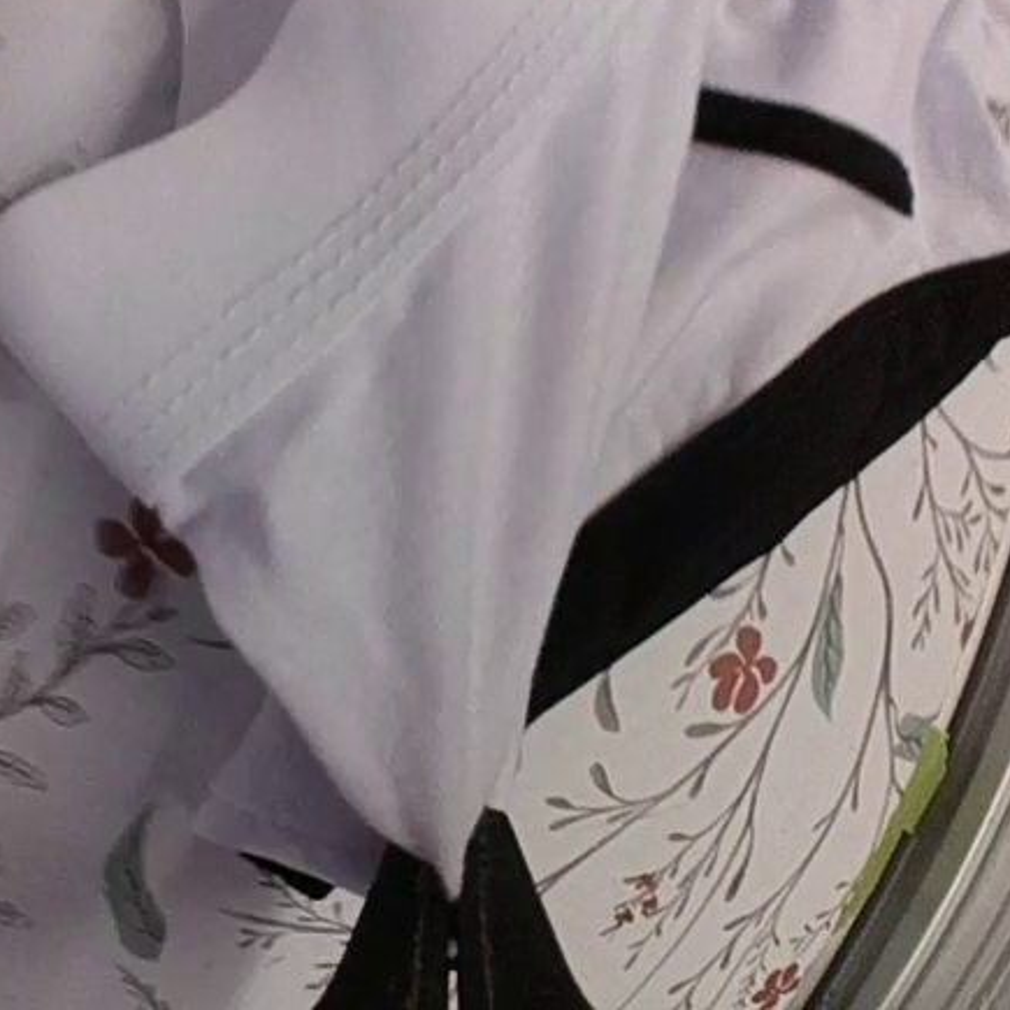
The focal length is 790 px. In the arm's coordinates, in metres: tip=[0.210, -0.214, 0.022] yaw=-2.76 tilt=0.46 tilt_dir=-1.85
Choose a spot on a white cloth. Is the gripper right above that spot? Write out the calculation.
White cloth: at (428, 279)
Where the gripper would land: (406, 757)
Offset right in the image: about -0.001 m
Offset up in the image: about 0.070 m
Image right, in the arm's axes = (cos(yaw), sin(yaw)) = (cos(-2.76), sin(-2.76)) = (-0.928, -0.372)
Image up, in the arm's axes = (-sin(yaw), cos(yaw)) = (0.372, -0.928)
Move = offset right * image right + offset up * image up = -0.001 * (-0.928, -0.372) + 0.070 * (0.372, -0.928) = (0.027, -0.065) m
Goal = tip + move = (0.210, -0.214) + (0.027, -0.065) = (0.237, -0.279) m
Distance to move = sqrt(0.027^2 + (-0.065)^2) = 0.070 m
Lined up (within 0.02 m)? 0.070 >= 0.02, so no
